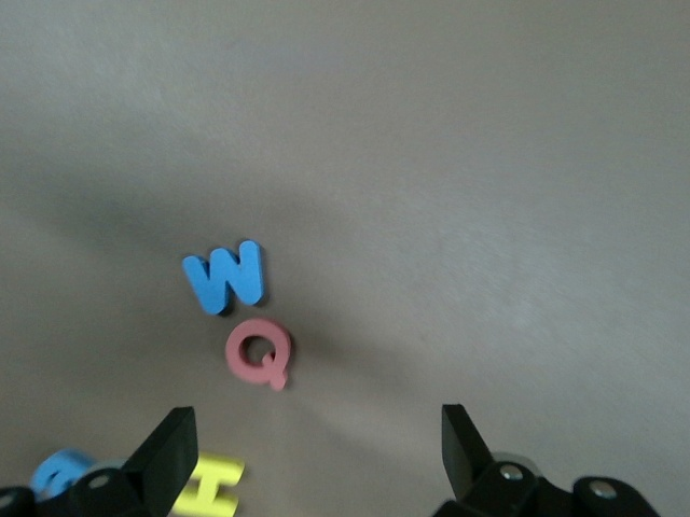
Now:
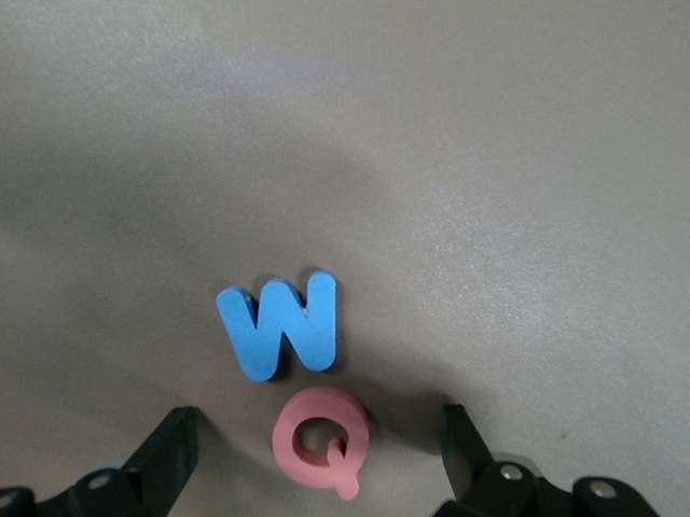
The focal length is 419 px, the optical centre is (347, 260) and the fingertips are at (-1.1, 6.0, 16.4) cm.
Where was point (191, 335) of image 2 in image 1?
[167, 290]
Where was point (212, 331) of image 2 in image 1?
[180, 284]
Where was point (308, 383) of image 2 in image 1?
[248, 316]
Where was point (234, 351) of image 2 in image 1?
[196, 296]
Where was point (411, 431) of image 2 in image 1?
[320, 343]
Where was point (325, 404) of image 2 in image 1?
[259, 327]
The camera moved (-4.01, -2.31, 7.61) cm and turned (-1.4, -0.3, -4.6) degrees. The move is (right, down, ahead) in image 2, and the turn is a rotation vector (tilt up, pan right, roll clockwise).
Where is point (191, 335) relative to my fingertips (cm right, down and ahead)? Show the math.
In image 1: (167, 290)
Lens distortion: small
Without the rotation = (167, 290) rotated by (1.4, 0.3, 4.6) degrees = (168, 265)
Disparity in y = 265 - 335 = -70 px
Pixels from centre = 265 - 260 = 5 px
Depth = (focal length * move down - pixels from centre * move ahead) / disparity = (419 * (-2.31) - 5 * 7.61) / (-70) = (-967.89 - 38.05) / (-70) = -1005.94 / (-70) = 14.4 cm
Right of the camera = (x - centre x) * depth / focal length = (191 - 347) * 14.4 / 419 = -5.4 cm
Down from the camera = (y - centre y) * depth / focal length = (335 - 260) * 14.4 / 419 = 2.6 cm
Offset = (right, down, depth) - fingertips = (-5.4, 2.6, 14.4) - (-1.1, 6.0, 16.4) = (-4.3, -3.4, -2.0) cm
Would closing now pinch that exact spot? no
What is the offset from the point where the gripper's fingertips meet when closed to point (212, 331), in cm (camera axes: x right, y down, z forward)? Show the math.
In image 1: (180, 284)
Lens distortion: small
Without the rotation = (180, 284) rotated by (1.4, 0.3, 4.6) degrees = (182, 260)
Disparity in y = 260 - 331 = -71 px
Pixels from centre = 260 - 260 = 0 px
Depth = (focal length * move down - pixels from centre * move ahead) / disparity = (419 * (-2.31) - 0 * 7.61) / (-71) = (-967.89 - 0) / (-71) = -967.89 / (-71) = 13.6 cm
Right of the camera = (x - centre x) * depth / focal length = (212 - 347) * 13.6 / 419 = -4.4 cm
Down from the camera = (y - centre y) * depth / focal length = (331 - 260) * 13.6 / 419 = 2.3 cm
Offset = (right, down, depth) - fingertips = (-4.4, 2.3, 13.6) - (-1.1, 6.0, 16.4) = (-3.3, -3.7, -2.8) cm
Would closing now pinch that exact spot? no
